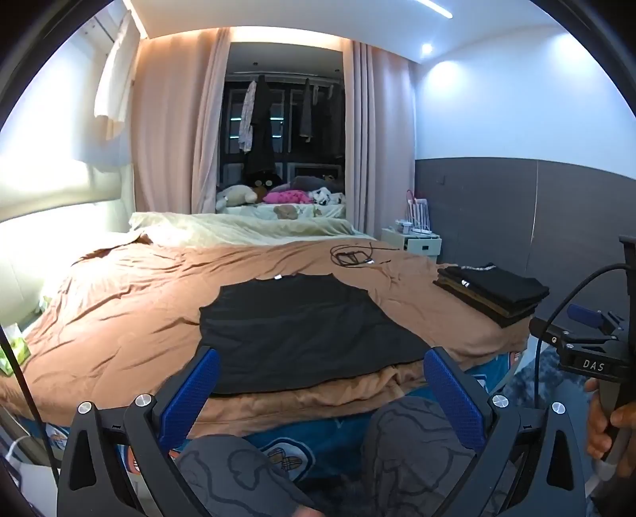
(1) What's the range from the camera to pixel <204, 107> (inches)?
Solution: 51.4 in
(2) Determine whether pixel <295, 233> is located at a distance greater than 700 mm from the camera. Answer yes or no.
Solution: Yes
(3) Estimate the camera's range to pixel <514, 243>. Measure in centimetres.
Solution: 122.0 cm
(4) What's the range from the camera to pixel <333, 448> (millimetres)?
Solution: 384 mm
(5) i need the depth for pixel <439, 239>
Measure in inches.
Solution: 73.0 in
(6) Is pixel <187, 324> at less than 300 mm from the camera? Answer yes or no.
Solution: No
